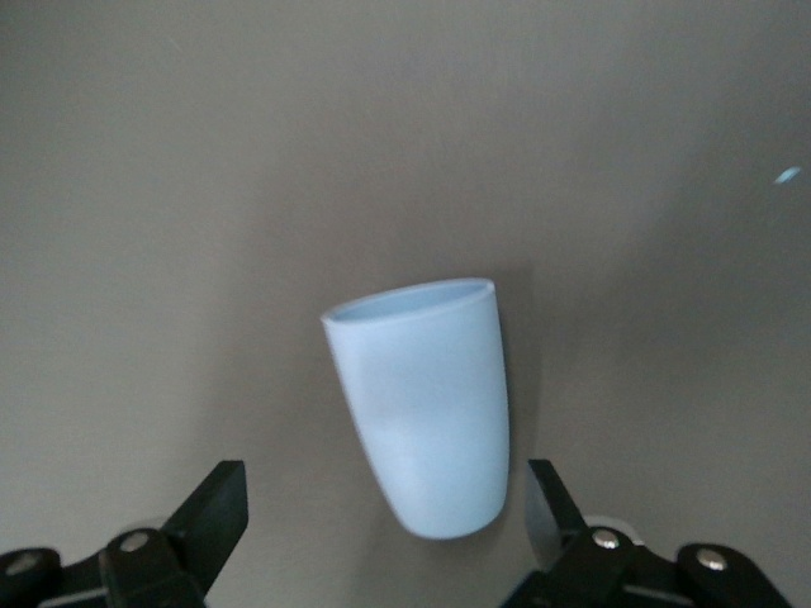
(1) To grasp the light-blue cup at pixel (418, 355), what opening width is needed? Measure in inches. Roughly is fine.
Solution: About 3 in, judging by the image.
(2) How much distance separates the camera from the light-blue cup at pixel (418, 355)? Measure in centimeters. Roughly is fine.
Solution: Roughly 20 cm.
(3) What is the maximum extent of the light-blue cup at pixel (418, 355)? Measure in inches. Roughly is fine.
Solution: 5 in, roughly.
